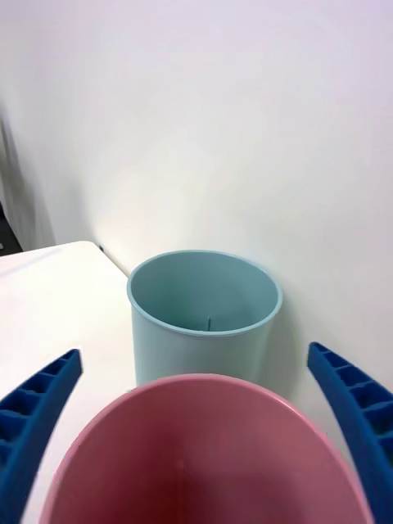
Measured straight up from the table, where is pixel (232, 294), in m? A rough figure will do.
~0.17 m.
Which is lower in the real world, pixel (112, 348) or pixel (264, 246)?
Pixel (112, 348).
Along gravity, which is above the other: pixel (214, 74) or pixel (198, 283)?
Pixel (214, 74).
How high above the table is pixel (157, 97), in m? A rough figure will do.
~0.39 m.
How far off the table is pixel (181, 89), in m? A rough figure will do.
~0.41 m.
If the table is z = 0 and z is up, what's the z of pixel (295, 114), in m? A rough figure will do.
~0.39 m.
